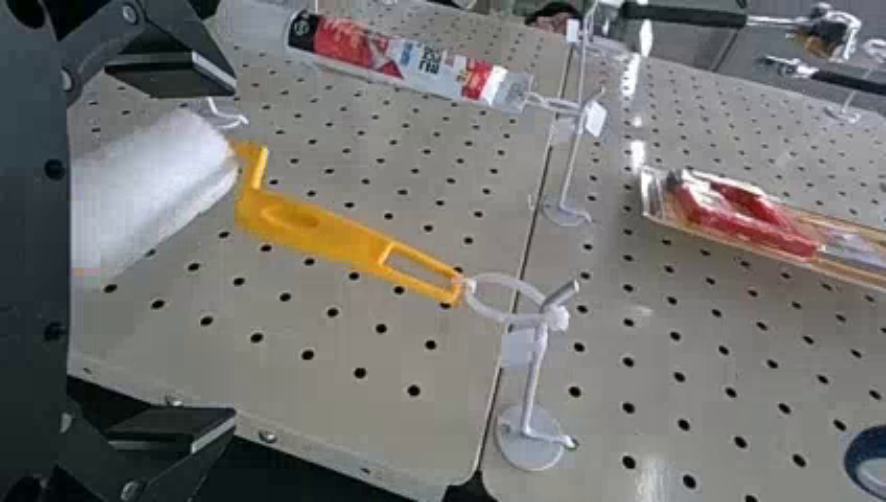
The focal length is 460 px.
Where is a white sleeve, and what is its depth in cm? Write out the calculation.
Pixel: (147, 206)
Edge pixels: (103, 145), (168, 237)
Apparent span = √((168 - 103)² + (237 - 145)²) = 113 px
Actual span ≈ 4.2 cm
Depth = focal length × actual span / apparent span = 460 × 4.2 / 113 = 17.1 cm
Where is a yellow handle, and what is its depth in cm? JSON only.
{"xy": [335, 237], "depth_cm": 16.9}
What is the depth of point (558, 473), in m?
0.210
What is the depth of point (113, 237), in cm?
15.7
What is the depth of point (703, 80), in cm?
58.2
